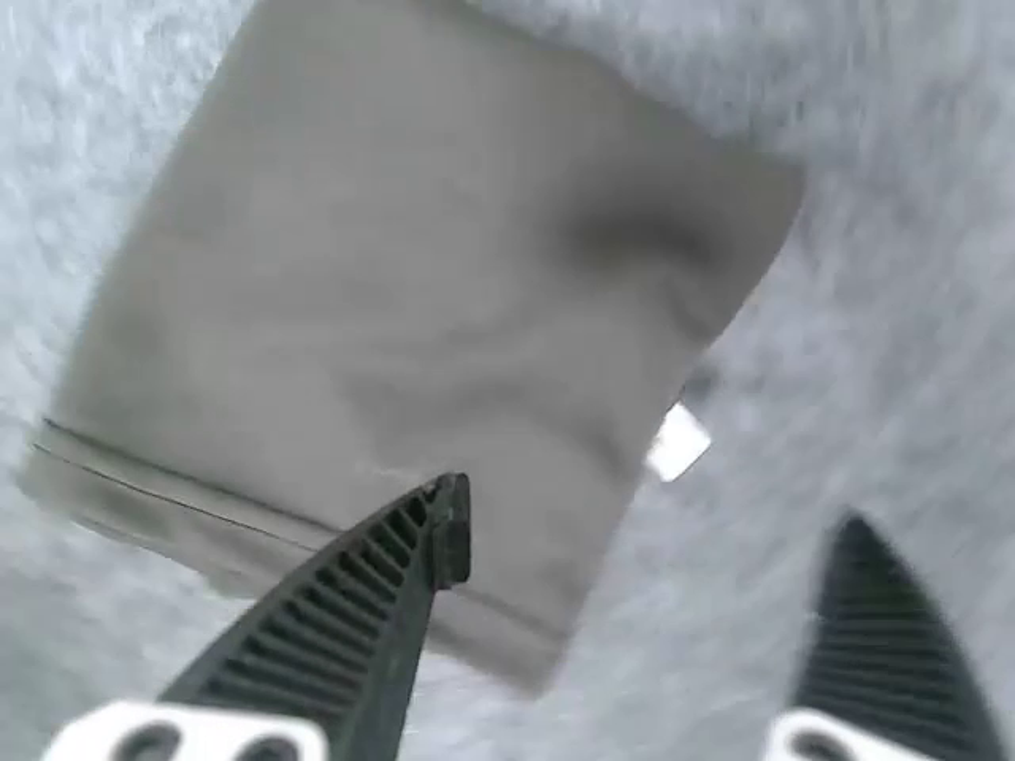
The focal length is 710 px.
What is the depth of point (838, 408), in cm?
20.6
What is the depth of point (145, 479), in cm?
22.8
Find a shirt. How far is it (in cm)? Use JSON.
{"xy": [411, 300], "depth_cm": 21.1}
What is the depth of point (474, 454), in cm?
21.8
